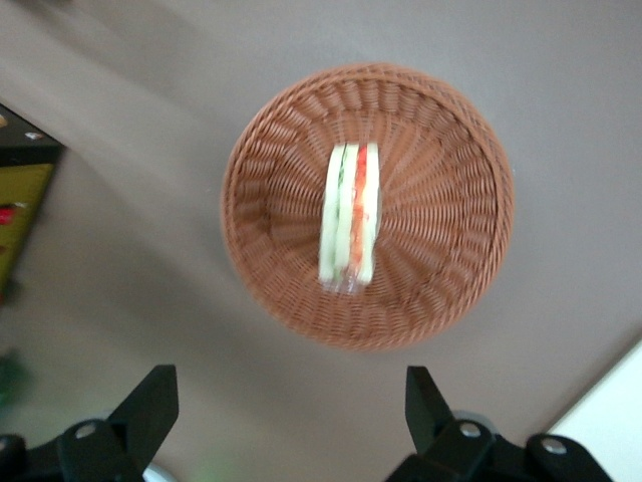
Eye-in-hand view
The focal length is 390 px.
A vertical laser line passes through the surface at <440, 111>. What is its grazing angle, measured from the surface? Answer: 25 deg
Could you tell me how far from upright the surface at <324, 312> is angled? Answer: 41 deg
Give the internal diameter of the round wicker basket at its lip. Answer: 28 centimeters
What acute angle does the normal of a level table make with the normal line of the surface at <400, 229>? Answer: 2 deg
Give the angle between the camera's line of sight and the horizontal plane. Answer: 74 deg
